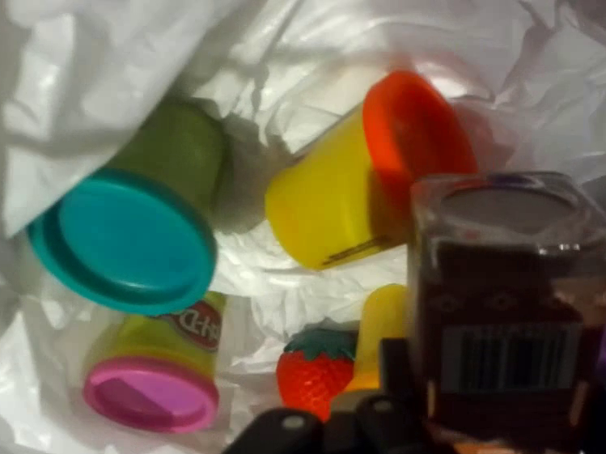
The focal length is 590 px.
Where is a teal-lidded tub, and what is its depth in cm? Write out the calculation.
Pixel: (129, 242)
Edge pixels: (79, 295), (227, 159)
Span in pixels = √((227 - 79)² + (295 - 159)²) = 201 px
Physical span ≈ 6.1 cm
Depth = focal length × physical span / span in pixels = 590 × 6.1 / 201 = 17.9 cm
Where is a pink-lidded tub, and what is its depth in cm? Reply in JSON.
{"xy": [154, 392], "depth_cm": 22.8}
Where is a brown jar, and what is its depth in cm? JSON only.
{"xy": [506, 282], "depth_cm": 11.9}
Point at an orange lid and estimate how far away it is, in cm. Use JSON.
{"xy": [414, 129], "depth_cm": 16.4}
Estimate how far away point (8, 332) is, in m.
0.19
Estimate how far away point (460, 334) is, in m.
0.12
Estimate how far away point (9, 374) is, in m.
0.20
